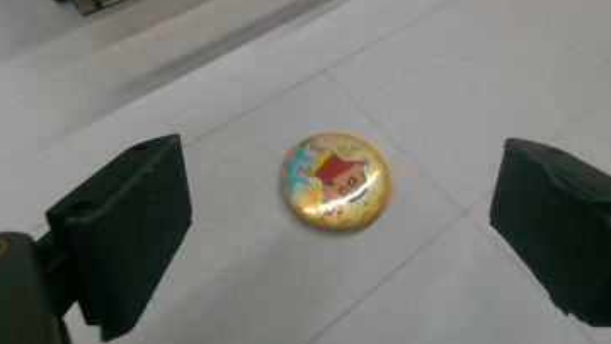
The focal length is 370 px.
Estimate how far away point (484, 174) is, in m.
0.158
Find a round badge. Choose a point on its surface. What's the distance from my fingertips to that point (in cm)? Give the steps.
Where the fingertips would meet: pixel (333, 174), depth ≈ 10.8 cm
Round badge: pixel (336, 174), depth ≈ 14.7 cm
Ahead = object depth - fingertip depth = 14.7 - 10.8 = 3.9 cm
Right of the fingertips ≈ 0.3 cm
Down from the fingertips ≈ -0.2 cm
Straight-line distance = √(ahead² + right² + down²) = √(3.9² + 0.3² + (-0.2)²) = 3.9 cm
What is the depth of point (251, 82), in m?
0.174
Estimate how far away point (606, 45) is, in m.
0.198
